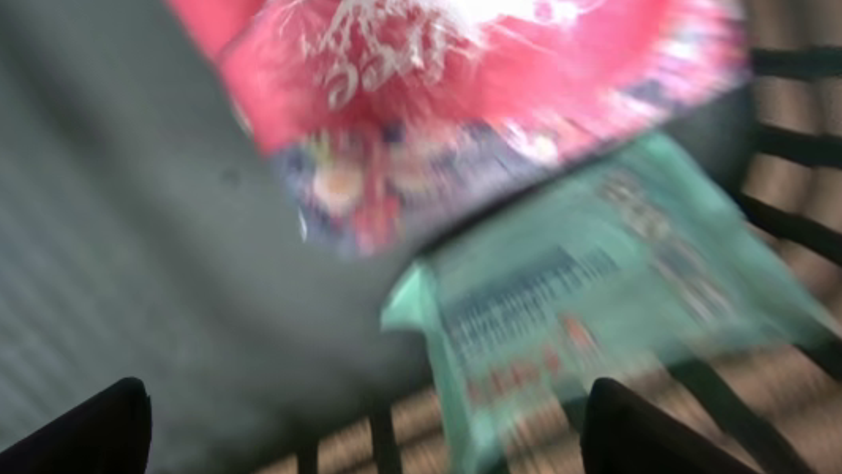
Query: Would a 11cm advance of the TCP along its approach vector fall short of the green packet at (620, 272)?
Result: no
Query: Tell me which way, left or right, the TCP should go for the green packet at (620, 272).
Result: right
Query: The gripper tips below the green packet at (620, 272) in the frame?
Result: yes
